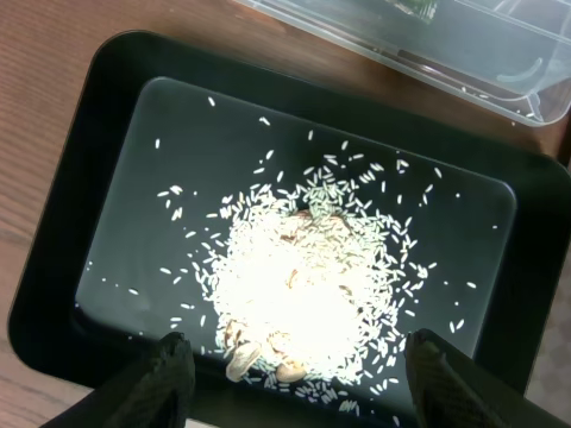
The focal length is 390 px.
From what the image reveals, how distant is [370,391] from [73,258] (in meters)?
0.196

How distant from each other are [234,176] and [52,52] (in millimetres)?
141

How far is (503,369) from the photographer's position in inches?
8.40

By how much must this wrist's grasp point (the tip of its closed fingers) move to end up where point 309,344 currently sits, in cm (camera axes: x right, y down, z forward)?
(1.3, 4.5, 13.8)

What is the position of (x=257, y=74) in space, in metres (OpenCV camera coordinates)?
(-0.015, -0.076, 0.211)

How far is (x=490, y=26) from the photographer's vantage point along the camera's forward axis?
189mm

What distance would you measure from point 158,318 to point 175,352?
0.539 feet

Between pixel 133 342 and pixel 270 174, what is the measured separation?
0.436 ft

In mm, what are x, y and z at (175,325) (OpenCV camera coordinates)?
(-67, 68, 237)

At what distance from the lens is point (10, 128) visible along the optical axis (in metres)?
0.245

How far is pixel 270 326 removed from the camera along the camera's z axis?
233 millimetres

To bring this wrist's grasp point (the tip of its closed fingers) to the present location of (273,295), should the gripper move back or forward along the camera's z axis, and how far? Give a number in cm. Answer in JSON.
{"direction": "forward", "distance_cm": 13.9}

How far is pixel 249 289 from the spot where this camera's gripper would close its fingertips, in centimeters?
14.2

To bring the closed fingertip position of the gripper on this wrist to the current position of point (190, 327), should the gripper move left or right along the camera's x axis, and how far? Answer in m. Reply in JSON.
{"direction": "left", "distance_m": 0.059}

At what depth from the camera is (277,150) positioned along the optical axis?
239 mm

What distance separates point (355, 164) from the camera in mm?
238

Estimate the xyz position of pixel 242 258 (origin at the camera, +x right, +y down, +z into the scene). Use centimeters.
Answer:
(-2.6, 2.7, 23.6)

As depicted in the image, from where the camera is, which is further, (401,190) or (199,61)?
(401,190)

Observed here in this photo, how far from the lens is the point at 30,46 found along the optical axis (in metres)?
0.247

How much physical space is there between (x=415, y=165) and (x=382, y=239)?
50mm

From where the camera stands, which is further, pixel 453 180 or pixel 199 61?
pixel 453 180

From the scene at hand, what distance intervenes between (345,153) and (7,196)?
213 mm

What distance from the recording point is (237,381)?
0.233m

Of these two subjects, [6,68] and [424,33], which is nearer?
[424,33]

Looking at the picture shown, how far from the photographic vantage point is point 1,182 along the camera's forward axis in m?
0.244
